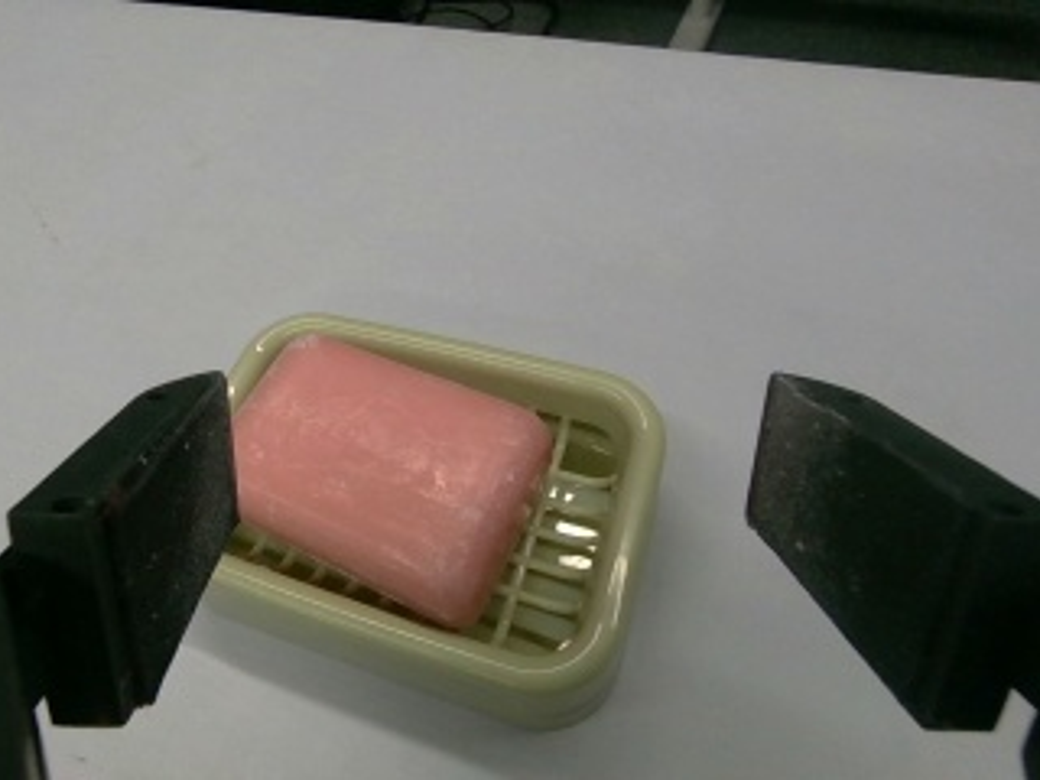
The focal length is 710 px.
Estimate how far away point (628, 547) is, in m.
0.161
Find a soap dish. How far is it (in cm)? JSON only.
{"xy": [528, 667], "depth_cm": 14.9}
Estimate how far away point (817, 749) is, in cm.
16.0
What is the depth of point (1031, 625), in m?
0.066
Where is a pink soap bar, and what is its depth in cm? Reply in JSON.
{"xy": [391, 463], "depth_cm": 16.7}
